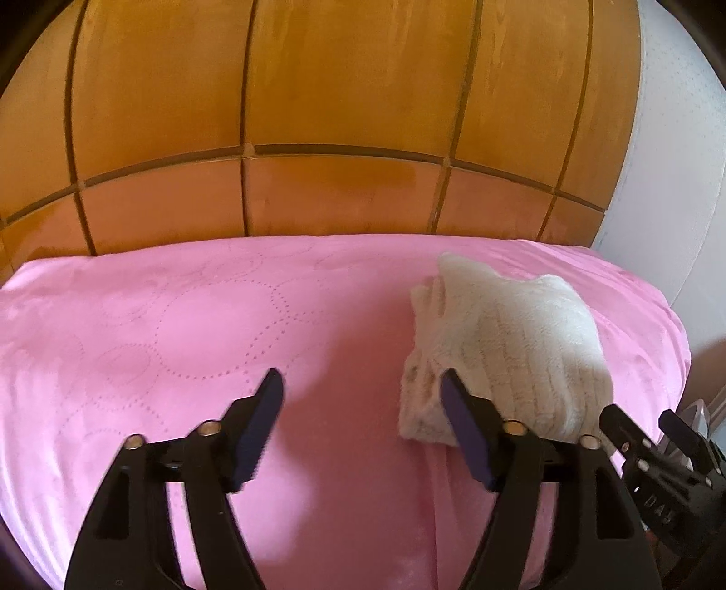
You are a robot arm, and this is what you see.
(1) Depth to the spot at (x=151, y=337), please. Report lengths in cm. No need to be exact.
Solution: 26 cm
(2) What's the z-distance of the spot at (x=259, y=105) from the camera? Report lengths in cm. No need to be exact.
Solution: 37 cm
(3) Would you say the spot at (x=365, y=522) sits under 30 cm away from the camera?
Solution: Yes
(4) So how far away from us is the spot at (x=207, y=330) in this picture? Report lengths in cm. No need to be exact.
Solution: 29 cm
